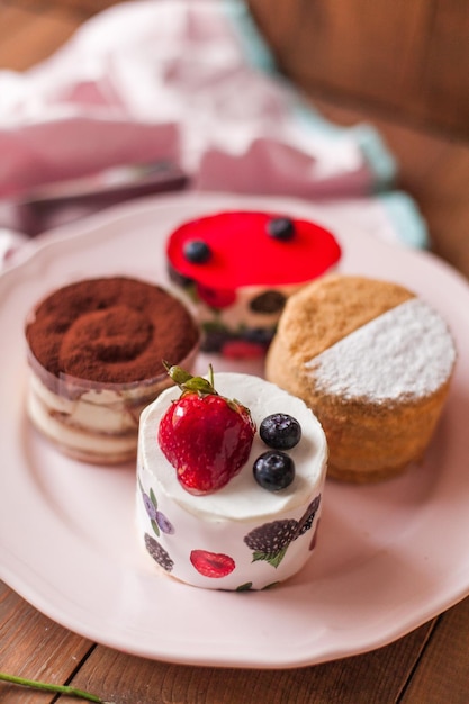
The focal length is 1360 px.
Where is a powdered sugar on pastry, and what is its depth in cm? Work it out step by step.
Position in the image: (389, 357)
Endpoints: (315, 379), (450, 337)
Apparent size = sqrt((450 - 315)**2 + (379 - 337)**2) = 141 px
True size ~ 5.6 cm
Distance from the camera = focal length * true size / apparent size = 1360 * 5.6 / 141 = 54.0 cm
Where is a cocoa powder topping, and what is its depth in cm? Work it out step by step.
Position in the image: (109, 331)
Endpoints: (26, 333), (197, 328)
Apparent size = sqrt((197 - 26)**2 + (333 - 328)**2) = 171 px
True size ~ 7.0 cm
Distance from the camera = focal length * true size / apparent size = 1360 * 7.0 / 171 = 55.7 cm
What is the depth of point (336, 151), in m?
0.707
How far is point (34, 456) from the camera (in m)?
0.557
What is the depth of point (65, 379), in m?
0.538
